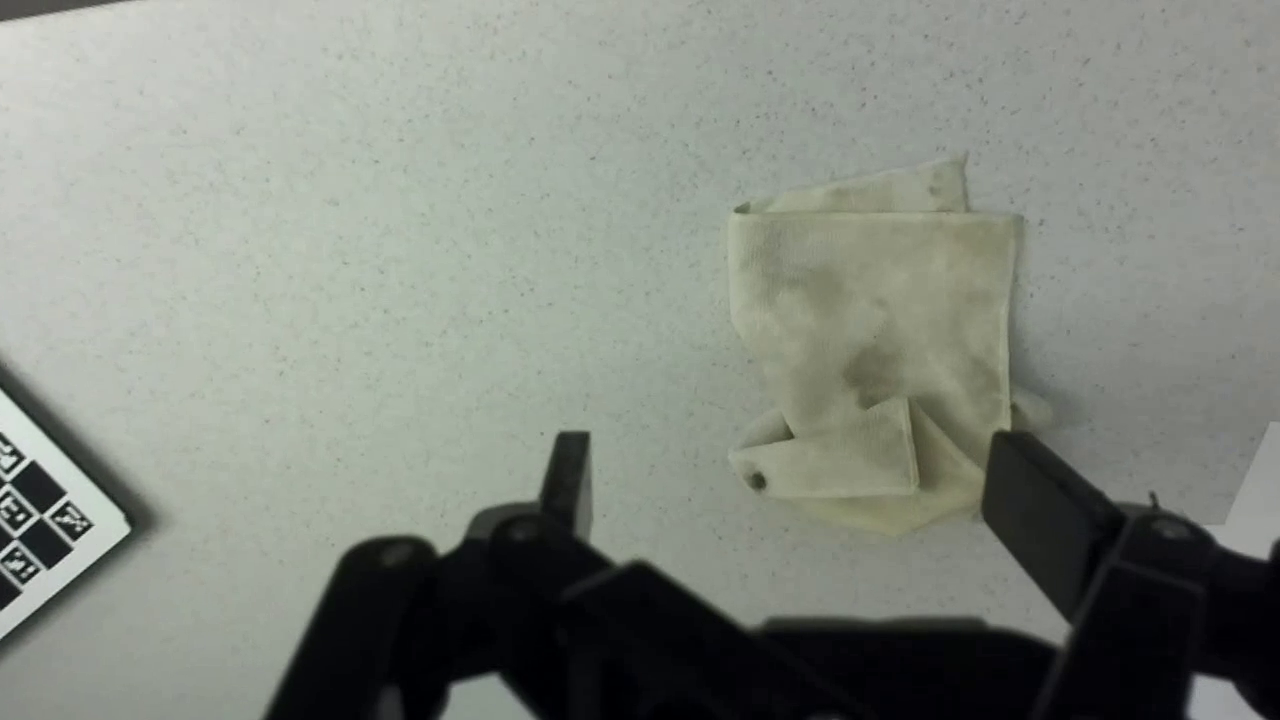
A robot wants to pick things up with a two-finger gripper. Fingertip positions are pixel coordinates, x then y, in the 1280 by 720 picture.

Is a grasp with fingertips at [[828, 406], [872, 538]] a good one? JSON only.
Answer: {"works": true}

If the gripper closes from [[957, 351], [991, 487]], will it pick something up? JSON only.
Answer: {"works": false, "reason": "slips"}

